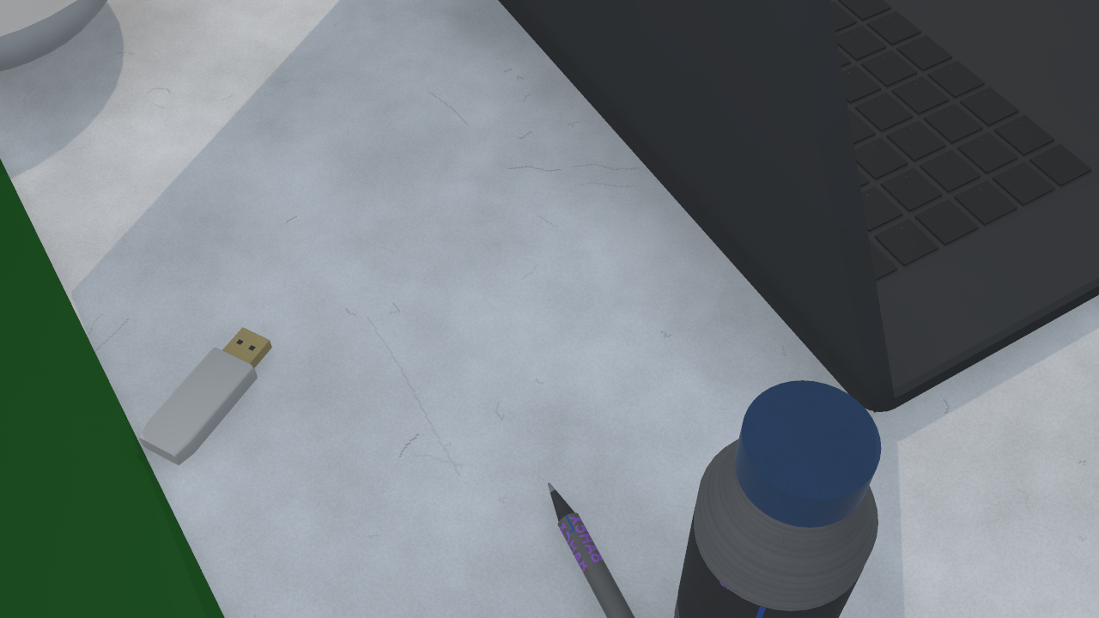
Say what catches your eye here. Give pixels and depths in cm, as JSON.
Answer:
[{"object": "bottle", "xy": [785, 510], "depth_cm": 23.9}]

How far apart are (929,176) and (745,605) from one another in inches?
8.58

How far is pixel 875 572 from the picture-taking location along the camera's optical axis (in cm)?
33.6

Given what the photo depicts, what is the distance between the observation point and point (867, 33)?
1.539 ft

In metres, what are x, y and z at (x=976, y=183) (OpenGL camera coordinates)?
(0.161, 0.047, -0.417)

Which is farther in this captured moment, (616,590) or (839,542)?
(616,590)

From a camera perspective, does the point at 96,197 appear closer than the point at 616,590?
No

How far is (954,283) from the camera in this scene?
0.388 meters

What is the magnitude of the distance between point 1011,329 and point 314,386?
0.238 m

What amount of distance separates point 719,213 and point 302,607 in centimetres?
18.3

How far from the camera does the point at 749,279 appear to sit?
1.315ft

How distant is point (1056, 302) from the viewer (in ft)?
1.256

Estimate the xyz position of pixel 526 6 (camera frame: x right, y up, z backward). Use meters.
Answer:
(-0.009, 0.123, -0.450)

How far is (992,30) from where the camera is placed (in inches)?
18.54

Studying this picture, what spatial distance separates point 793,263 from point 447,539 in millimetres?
135

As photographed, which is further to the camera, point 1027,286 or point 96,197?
point 96,197

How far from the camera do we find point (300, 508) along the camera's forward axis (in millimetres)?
351

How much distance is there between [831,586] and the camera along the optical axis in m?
0.255
